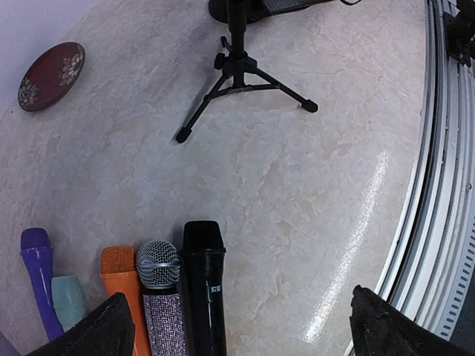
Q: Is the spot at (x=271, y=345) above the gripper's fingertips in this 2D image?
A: No
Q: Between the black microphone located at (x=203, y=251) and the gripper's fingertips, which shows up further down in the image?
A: The gripper's fingertips
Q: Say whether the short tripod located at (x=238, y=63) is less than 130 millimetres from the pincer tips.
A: No
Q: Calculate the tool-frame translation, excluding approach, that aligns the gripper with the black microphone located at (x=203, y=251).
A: Left by 35 millimetres, down by 88 millimetres
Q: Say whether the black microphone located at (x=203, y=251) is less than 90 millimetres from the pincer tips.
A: No
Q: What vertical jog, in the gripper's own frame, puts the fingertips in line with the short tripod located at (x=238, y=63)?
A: Up by 81 millimetres
